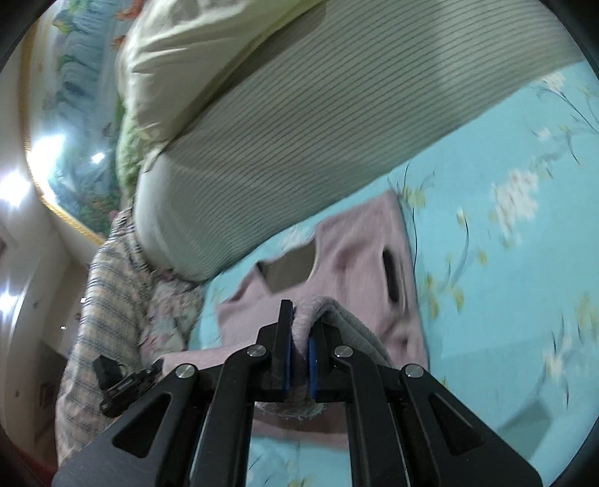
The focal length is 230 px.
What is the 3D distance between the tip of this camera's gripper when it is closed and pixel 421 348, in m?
0.12

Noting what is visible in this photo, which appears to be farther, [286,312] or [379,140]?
[379,140]

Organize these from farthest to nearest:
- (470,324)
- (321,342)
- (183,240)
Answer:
(183,240)
(470,324)
(321,342)

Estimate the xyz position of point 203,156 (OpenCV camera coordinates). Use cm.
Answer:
(-17.1, -16.7, 37.0)

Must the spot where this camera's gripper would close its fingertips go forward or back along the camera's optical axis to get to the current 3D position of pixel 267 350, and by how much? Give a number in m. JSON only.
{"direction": "back", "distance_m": 0.049}

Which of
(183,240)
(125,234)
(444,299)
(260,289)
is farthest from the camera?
(125,234)

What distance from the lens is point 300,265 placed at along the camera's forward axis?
38.6 centimetres

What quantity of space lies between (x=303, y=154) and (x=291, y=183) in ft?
0.20

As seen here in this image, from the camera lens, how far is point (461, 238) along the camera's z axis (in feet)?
0.60

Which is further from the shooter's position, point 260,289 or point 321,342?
point 260,289

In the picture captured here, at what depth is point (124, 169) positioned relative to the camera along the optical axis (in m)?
0.49

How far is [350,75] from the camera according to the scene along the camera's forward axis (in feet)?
0.77

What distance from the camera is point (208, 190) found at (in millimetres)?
433

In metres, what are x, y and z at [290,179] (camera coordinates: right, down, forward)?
(-0.012, -0.119, 0.386)

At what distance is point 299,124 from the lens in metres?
0.31

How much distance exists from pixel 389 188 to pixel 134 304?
872mm

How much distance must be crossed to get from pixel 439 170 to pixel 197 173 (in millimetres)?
409

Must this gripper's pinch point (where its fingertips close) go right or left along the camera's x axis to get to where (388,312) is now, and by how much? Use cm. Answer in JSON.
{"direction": "right", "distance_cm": 8.6}

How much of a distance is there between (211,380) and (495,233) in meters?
0.23

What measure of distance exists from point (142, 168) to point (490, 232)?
2.091ft

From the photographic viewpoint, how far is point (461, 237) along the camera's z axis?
7.20 inches

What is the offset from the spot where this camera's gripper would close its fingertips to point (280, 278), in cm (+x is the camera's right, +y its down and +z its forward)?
(-3.1, 1.9, 28.5)

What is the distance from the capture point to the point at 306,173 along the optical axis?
37.2 cm

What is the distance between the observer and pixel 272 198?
16.79 inches

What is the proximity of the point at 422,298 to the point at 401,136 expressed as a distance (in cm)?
22.2

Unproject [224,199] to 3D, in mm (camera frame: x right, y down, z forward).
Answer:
(-149, -98, 449)

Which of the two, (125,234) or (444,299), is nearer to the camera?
(444,299)
